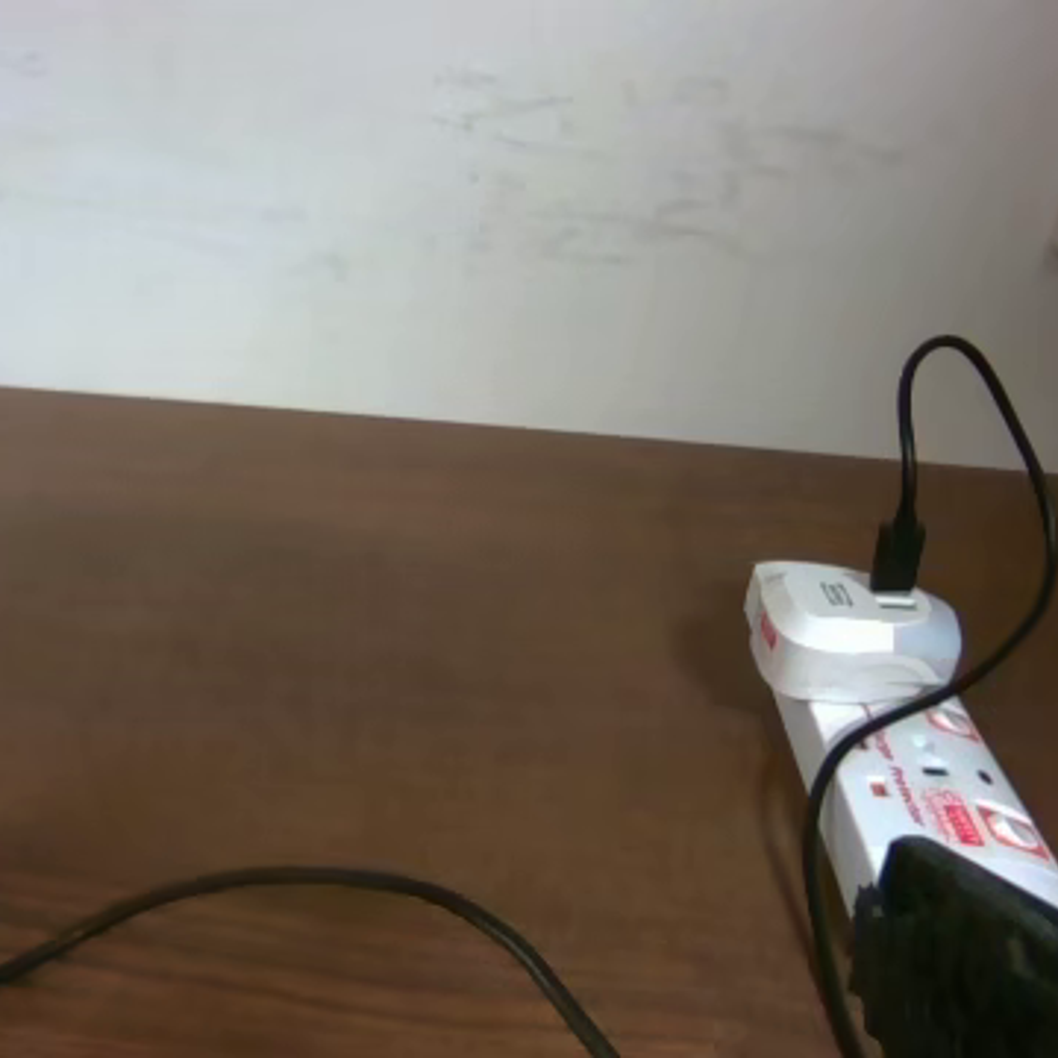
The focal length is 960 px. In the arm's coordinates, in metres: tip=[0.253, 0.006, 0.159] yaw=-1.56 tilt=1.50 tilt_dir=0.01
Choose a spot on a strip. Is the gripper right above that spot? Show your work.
Strip: pixel (933, 780)
Spot straight below the gripper: below the image
Gap right in the image ≈ 0.178 m
Gap up in the image ≈ 0.174 m
Image right, in the arm's axes = (cos(yaw), sin(yaw)) = (cos(-1.56), sin(-1.56)) = (0.011, -1.000)
Image up, in the arm's axes = (-sin(yaw), cos(yaw)) = (1.000, 0.011)
Move = gap right · image right + gap up · image up = 0.178 · (0.011, -1.000) + 0.174 · (1.000, 0.011) = (0.176, -0.176) m
New position = tip + move = (0.253, 0.006) + (0.176, -0.176) = (0.429, -0.170) m
Distance to move = √(0.176² + (-0.176)²) = 0.249 m
Lined up (within 0.02 m)? 0.249 ≥ 0.02, so no
